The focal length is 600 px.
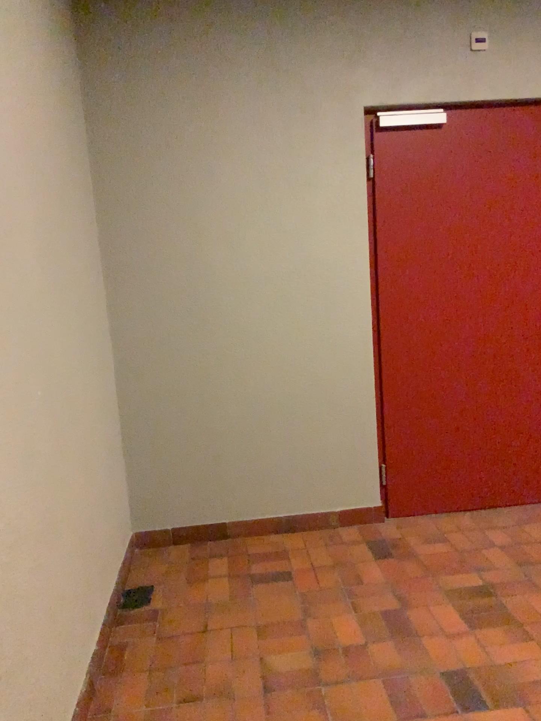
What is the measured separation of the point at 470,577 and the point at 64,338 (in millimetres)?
1998

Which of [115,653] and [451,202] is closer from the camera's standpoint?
[115,653]

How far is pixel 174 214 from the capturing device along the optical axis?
117 inches

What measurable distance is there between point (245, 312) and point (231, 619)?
1.44 metres

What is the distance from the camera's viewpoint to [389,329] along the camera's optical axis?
3.19 metres

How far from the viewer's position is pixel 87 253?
2660 millimetres

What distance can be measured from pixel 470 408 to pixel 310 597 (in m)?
1.39

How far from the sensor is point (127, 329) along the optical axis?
3.04 meters

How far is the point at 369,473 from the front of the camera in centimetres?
326

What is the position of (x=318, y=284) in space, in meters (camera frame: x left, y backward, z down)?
(-0.25, -3.09, -0.35)

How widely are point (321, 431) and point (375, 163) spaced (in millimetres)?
1417

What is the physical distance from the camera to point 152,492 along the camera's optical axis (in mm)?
3166

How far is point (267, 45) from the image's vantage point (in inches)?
114

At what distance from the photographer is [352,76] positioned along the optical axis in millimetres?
2961

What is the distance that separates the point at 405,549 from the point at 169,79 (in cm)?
257

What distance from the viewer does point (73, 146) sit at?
2.55 metres

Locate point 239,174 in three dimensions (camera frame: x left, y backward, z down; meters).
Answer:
(0.15, -2.98, -0.89)

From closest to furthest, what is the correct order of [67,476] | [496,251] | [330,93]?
1. [67,476]
2. [330,93]
3. [496,251]

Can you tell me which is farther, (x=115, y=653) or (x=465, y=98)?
(x=465, y=98)

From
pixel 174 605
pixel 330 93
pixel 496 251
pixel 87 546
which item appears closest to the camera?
pixel 87 546

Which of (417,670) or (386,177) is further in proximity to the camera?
(386,177)

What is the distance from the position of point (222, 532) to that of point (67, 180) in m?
1.93

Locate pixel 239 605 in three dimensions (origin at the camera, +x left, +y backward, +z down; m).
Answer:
(0.13, -2.56, 1.08)
